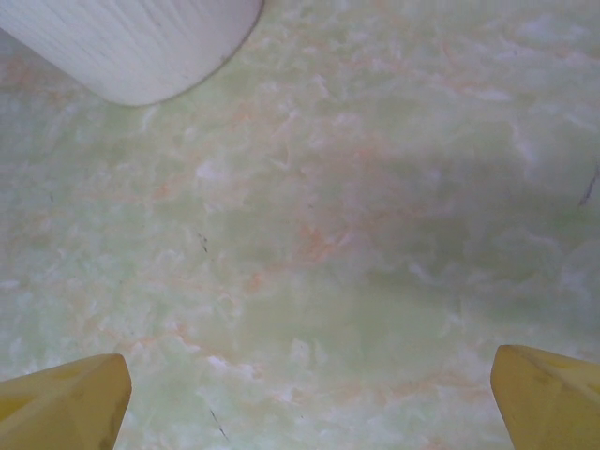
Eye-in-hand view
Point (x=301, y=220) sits 25.7 cm from the camera.
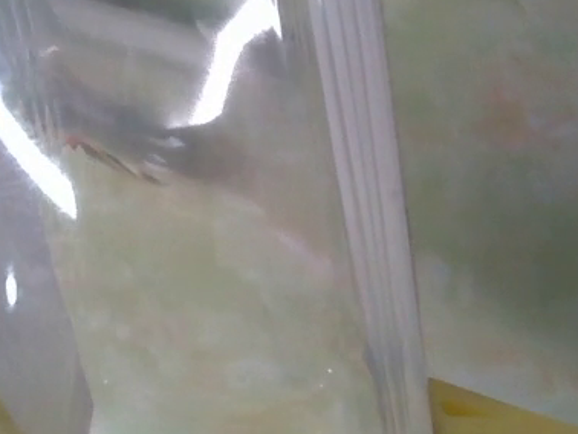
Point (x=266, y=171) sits 25.8 cm from the camera.
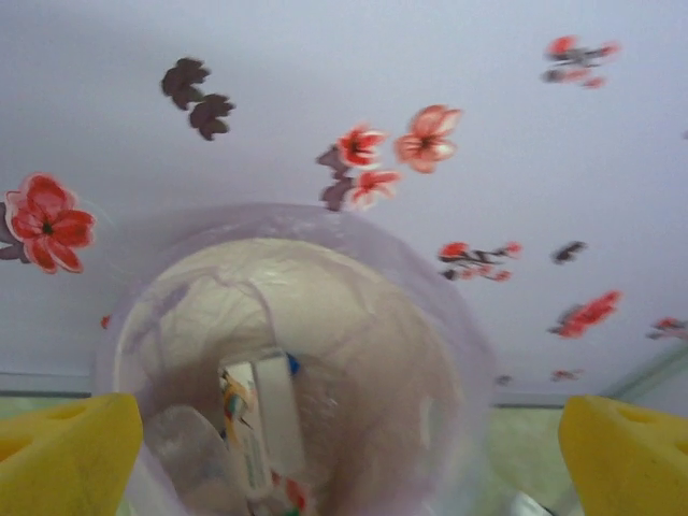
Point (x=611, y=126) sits 41.4 cm from the camera.
